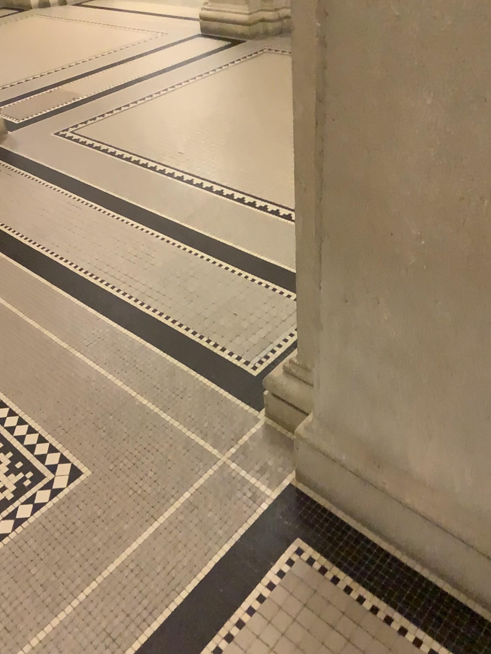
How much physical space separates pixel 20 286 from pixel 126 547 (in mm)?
1470

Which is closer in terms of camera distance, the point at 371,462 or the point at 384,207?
the point at 384,207

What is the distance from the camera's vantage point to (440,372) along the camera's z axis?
41.7 inches

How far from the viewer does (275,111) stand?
3937mm

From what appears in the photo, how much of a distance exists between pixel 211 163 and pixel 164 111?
1.08m

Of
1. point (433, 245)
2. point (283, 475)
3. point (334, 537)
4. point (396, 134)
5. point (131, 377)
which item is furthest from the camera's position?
point (131, 377)

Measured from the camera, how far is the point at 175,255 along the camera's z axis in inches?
103

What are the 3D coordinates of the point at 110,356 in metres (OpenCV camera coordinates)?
(-0.52, 0.11, 2.11)

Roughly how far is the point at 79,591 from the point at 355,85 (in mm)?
1353

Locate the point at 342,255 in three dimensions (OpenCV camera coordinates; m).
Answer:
(0.19, -0.14, 1.07)

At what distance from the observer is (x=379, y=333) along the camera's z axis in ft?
3.67

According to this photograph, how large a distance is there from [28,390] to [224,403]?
28.7 inches

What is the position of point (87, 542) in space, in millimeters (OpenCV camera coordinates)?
(-440, 599, 1530)

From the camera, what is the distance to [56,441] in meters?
1.81

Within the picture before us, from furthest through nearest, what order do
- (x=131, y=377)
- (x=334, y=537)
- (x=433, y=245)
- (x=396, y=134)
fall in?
(x=131, y=377) → (x=334, y=537) → (x=433, y=245) → (x=396, y=134)

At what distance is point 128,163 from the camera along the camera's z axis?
3467 millimetres

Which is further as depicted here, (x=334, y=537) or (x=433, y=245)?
(x=334, y=537)

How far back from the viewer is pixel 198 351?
2089 mm

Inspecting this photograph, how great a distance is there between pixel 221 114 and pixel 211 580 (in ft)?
11.1

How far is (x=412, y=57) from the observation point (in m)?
0.77

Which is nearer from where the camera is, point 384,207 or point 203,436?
point 384,207

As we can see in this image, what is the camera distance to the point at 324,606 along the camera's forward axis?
136cm

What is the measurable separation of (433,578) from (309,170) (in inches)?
41.2
